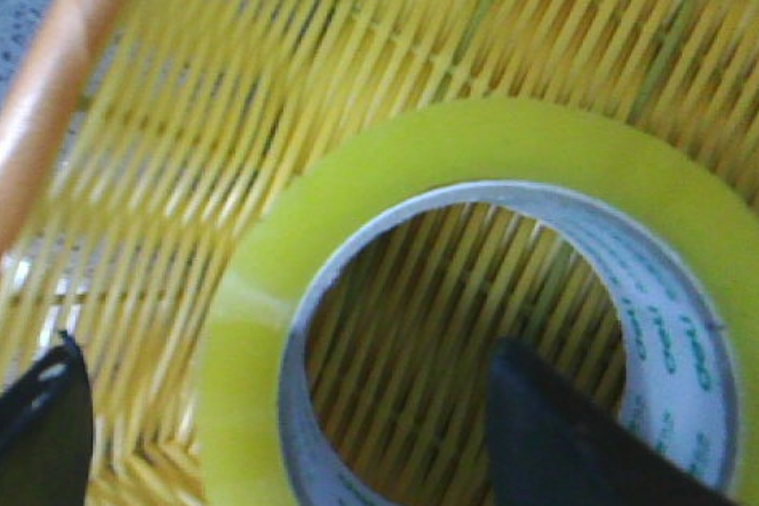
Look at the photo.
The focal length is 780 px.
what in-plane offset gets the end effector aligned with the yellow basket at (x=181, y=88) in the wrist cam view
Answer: Left: 2.2 centimetres, then up: 3.0 centimetres
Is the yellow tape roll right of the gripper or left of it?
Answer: Right
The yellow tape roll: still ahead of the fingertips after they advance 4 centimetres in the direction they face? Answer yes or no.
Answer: No
